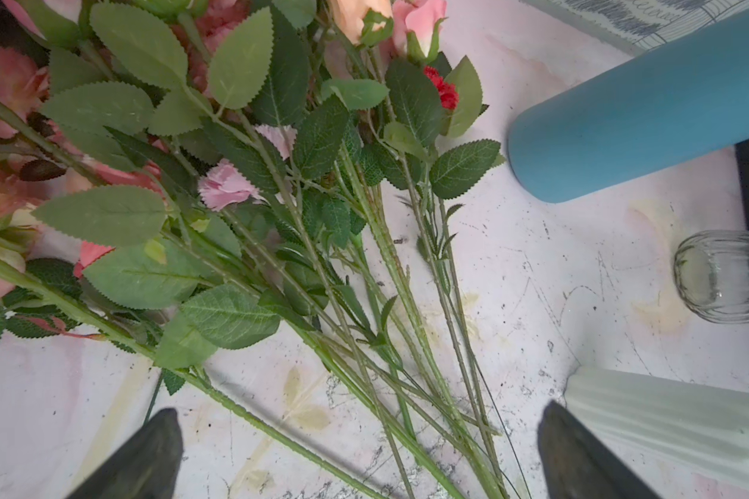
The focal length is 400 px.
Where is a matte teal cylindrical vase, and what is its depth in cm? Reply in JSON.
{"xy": [747, 75], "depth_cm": 24.5}
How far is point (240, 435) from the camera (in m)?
0.280
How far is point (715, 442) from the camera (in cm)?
27.6
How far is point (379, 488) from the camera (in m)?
0.310
